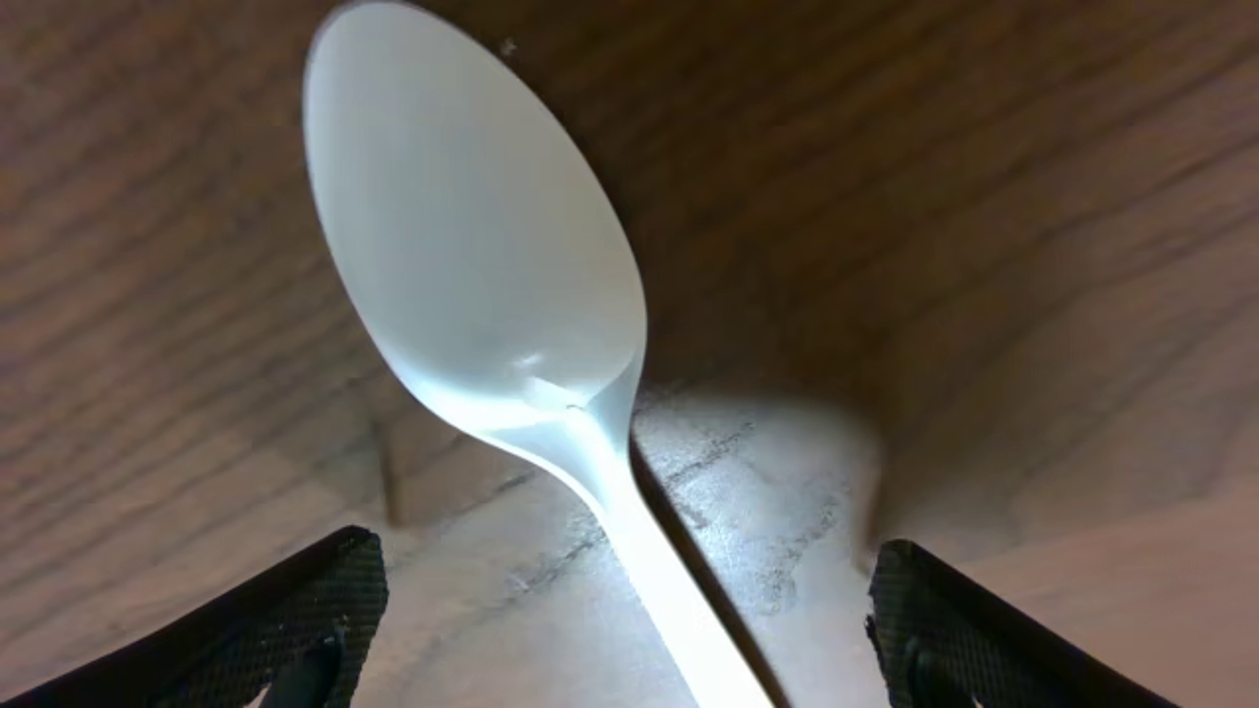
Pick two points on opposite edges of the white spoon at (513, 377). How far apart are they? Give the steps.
True size: about 3.4 cm
Edge pixels: (440, 414), (644, 312)
Apparent size = sqrt((644 - 440)^2 + (414 - 312)^2) = 228 px
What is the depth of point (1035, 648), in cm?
6.4
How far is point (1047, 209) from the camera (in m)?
0.080
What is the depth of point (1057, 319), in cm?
8.6
